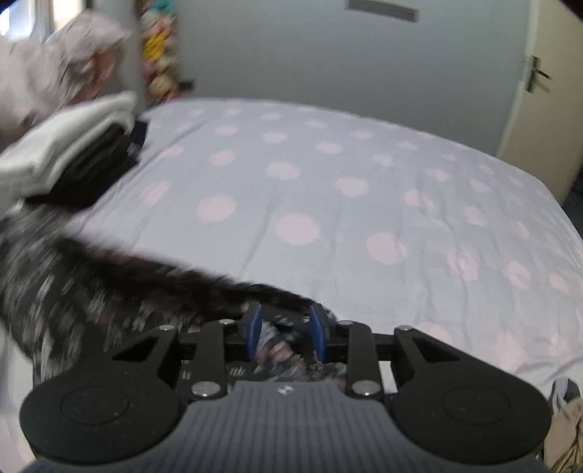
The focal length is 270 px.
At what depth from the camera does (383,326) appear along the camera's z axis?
0.32 metres

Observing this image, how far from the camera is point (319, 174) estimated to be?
1.803 ft

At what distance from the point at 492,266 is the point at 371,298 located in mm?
261

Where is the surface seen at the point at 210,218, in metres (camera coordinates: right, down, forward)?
(-0.133, -0.050, 0.451)

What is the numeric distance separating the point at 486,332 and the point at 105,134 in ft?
2.61

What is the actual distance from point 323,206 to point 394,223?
0.13 metres

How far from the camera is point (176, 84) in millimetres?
1464

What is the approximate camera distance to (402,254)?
400mm

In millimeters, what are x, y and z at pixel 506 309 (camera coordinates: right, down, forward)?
(350, 100, 323)

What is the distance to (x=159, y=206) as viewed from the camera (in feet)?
1.55

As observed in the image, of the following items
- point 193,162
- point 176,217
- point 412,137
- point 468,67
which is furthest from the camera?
point 468,67

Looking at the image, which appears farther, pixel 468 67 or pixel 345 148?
pixel 468 67

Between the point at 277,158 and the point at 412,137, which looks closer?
the point at 277,158

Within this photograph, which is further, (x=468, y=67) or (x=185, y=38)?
(x=185, y=38)

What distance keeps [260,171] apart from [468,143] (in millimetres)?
1468

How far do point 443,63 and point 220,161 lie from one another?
1.40 m

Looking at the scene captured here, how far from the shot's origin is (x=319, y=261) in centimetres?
38.6

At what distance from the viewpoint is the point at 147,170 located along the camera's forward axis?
56.4 cm

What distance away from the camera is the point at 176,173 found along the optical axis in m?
0.55

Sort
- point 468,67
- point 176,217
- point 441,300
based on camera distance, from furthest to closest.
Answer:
point 468,67 → point 176,217 → point 441,300

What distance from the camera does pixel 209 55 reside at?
1366 mm

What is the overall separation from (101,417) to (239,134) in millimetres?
749

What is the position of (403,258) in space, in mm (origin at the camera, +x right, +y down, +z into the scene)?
(177, 18, 394)
